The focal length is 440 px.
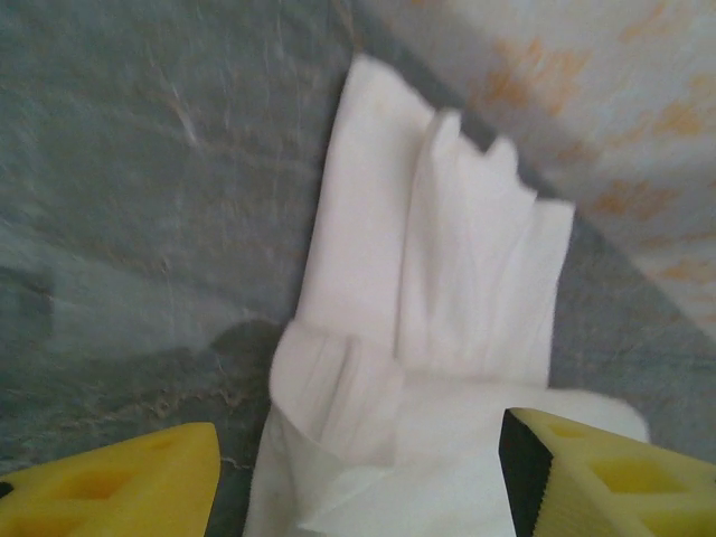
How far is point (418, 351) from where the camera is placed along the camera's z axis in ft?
0.694

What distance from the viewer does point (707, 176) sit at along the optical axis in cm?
26.5

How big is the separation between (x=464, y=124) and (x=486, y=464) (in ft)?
0.580

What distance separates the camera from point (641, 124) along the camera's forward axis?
238 mm

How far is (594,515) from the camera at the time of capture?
0.188 feet

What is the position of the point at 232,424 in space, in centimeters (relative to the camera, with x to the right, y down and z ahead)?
(-4.2, 5.4, 15.2)

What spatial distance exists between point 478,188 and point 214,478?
187 millimetres

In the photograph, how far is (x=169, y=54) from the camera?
146 mm

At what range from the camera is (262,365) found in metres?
0.161

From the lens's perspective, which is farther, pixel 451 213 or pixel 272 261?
pixel 451 213

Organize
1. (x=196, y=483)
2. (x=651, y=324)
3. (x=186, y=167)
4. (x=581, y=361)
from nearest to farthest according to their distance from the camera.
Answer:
(x=196, y=483) < (x=186, y=167) < (x=581, y=361) < (x=651, y=324)

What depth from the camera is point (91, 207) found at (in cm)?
12.9

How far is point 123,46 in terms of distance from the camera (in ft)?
0.452

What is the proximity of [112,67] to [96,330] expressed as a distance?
0.265ft

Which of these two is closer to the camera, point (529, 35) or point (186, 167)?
point (186, 167)

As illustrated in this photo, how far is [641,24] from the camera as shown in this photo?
0.185 metres

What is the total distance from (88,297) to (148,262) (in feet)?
0.064

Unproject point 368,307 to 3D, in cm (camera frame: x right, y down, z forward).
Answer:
(0.7, 1.6, 19.0)

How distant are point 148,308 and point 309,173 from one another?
0.080m

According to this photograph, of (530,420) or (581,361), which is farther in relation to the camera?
(581,361)

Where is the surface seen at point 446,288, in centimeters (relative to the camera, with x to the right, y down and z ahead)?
(4.4, 0.9, 20.7)

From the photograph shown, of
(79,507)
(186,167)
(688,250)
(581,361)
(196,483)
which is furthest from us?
(688,250)

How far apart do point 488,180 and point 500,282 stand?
6.1cm
